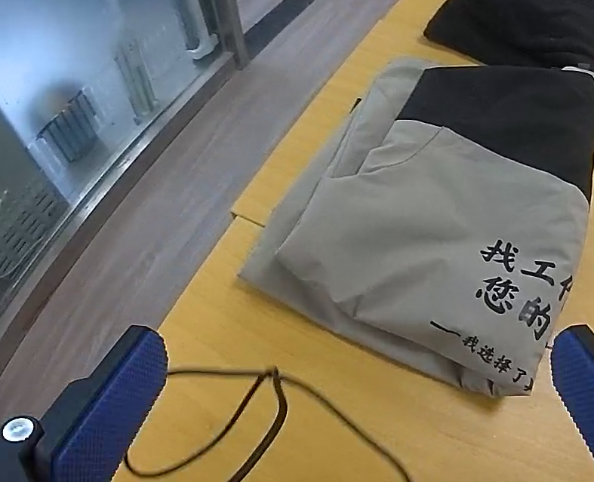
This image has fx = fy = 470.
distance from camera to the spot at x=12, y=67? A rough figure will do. About 102 centimetres.
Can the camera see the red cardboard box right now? No.
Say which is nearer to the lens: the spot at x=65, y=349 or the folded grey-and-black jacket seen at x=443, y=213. The folded grey-and-black jacket seen at x=443, y=213.
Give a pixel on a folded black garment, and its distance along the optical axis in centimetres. x=541, y=9, 54 centimetres
